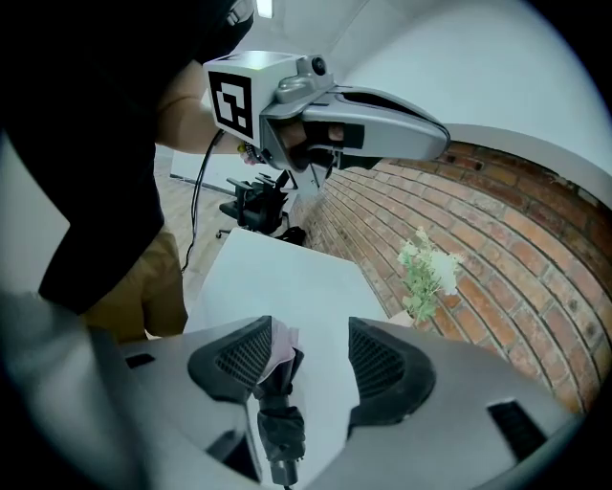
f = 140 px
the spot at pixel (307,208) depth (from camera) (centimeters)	176.9
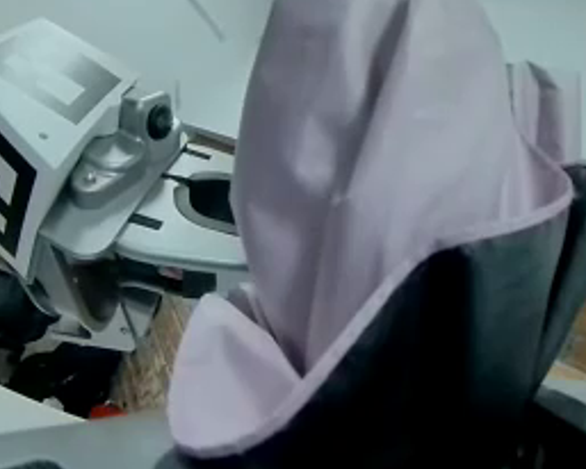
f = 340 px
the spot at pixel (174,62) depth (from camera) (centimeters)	251.7
